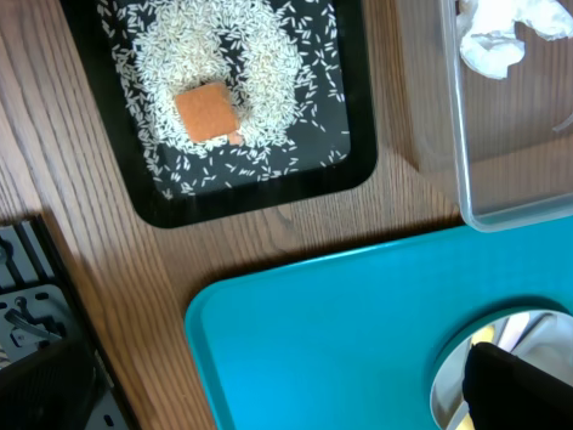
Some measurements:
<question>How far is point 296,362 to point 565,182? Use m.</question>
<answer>Around 0.310 metres, point to point.</answer>
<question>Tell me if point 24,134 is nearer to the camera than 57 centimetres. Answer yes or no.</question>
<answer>yes</answer>
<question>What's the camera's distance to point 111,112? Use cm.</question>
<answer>About 28.8 centimetres.</answer>
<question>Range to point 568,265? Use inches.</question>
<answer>Roughly 15.8 inches from the viewpoint.</answer>
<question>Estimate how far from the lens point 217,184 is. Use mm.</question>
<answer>327 millimetres.</answer>
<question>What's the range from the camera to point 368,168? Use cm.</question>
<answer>It's roughly 32.2 centimetres from the lens.</answer>
